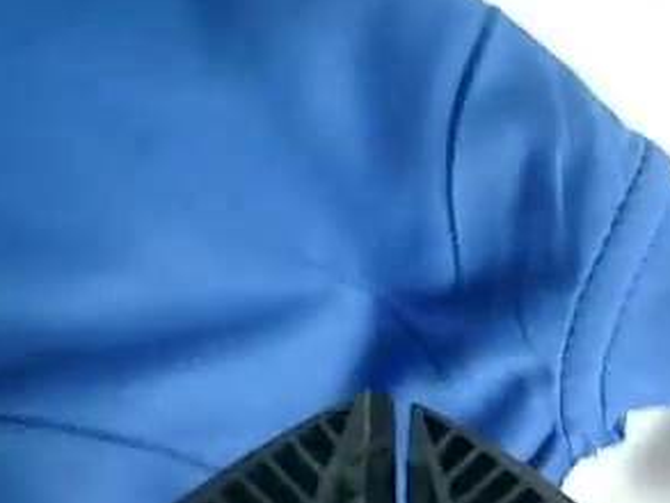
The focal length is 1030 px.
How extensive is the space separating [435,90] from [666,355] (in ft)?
0.228

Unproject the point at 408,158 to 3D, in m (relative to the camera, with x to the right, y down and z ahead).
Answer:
(0.014, -0.018, 0.197)

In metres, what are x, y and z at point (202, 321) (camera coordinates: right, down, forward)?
(-0.026, 0.014, 0.205)

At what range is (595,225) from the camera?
192 mm

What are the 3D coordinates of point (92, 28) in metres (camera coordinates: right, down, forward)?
(-0.044, -0.041, 0.198)

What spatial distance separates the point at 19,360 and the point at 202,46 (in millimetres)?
70

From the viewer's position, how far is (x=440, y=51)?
19.3cm

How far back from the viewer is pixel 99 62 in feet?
0.651

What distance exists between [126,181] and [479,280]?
0.227 ft

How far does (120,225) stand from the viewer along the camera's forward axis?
0.201m

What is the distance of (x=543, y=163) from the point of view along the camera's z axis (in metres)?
0.193

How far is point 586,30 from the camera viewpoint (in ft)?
0.662

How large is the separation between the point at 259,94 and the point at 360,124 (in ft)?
0.064

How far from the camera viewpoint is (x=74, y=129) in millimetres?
200

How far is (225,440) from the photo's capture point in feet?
0.683

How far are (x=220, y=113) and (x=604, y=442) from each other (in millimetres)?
101

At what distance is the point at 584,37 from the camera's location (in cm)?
20.2

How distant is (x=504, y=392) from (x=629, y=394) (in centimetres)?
2.5
